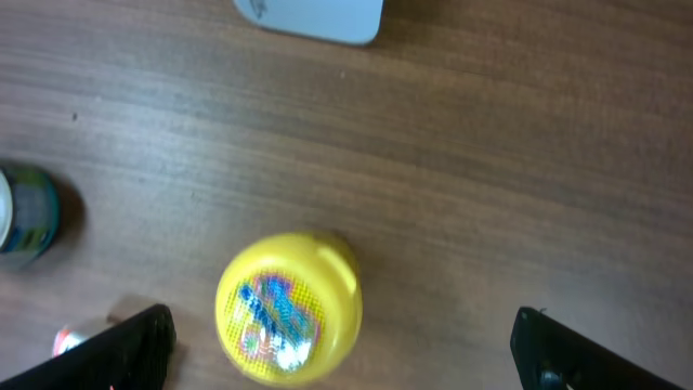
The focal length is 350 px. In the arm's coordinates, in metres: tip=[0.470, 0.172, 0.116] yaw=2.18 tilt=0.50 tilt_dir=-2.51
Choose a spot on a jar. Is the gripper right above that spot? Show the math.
Jar: pixel (288, 308)
Where the gripper would land: (343, 297)
Gap right in the picture ≈ -0.019 m
Gap up in the picture ≈ -0.003 m
Picture right, in the arm's axes = (cos(yaw), sin(yaw)) = (cos(2.18), sin(2.18)) = (-0.572, 0.820)
Picture up, in the arm's axes = (-sin(yaw), cos(yaw)) = (-0.820, -0.572)
Move = gap right × picture right + gap up × picture up = -0.019 × (-0.572, 0.820) + (-0.003) × (-0.820, -0.572) = (0.013, -0.014) m
Goal = tip + move = (0.470, 0.172) + (0.013, -0.014) = (0.483, 0.158) m
Distance to move = √(0.013² + (-0.014)²) = 0.019 m
Lined up (within 0.02 m)? 0.019 < 0.02, so yes
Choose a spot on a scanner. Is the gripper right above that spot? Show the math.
Scanner: pixel (314, 15)
Where the gripper would land: (343, 297)
Gap right in the picture ≈ -0.018 m
Gap up in the picture ≈ 0.143 m
Picture right, in the arm's axes = (cos(yaw), sin(yaw)) = (cos(2.18), sin(2.18)) = (-0.572, 0.820)
Picture up, in the arm's axes = (-sin(yaw), cos(yaw)) = (-0.820, -0.572)
Move = gap right × picture right + gap up × picture up = -0.018 × (-0.572, 0.820) + 0.143 × (-0.820, -0.572) = (-0.107, -0.097) m
Goal = tip + move = (0.470, 0.172) + (-0.107, -0.097) = (0.363, 0.075) m
Distance to move = √((-0.107)² + (-0.097)²) = 0.144 m
Lined up (within 0.02 m)? 0.144 ≥ 0.02, so no
